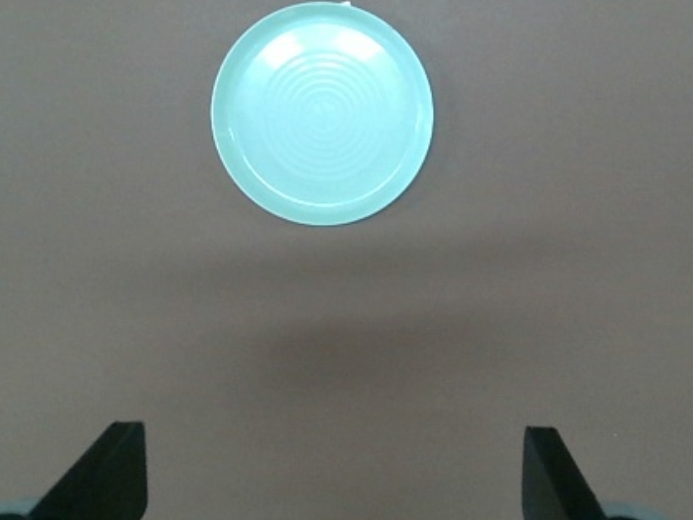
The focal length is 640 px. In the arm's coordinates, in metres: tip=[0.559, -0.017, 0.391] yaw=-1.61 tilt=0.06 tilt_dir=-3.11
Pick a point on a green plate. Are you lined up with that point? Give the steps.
Green plate: at (323, 115)
Spot straight below the gripper: (363, 203)
Offset right in the image ≈ -0.033 m
Offset up in the image ≈ 0.076 m
Image right, in the arm's axes = (cos(yaw), sin(yaw)) = (cos(-1.61), sin(-1.61)) = (-0.039, -0.999)
Image up, in the arm's axes = (-sin(yaw), cos(yaw)) = (0.999, -0.039)
Move = offset right × image right + offset up × image up = -0.033 × (-0.039, -0.999) + 0.076 × (0.999, -0.039) = (0.077, 0.030) m
New position = tip + move = (0.559, -0.017) + (0.077, 0.030) = (0.636, 0.013) m
Distance to move = √(0.077² + 0.030²) = 0.083 m
Lined up (within 0.02 m)? 0.083 ≥ 0.02, so no
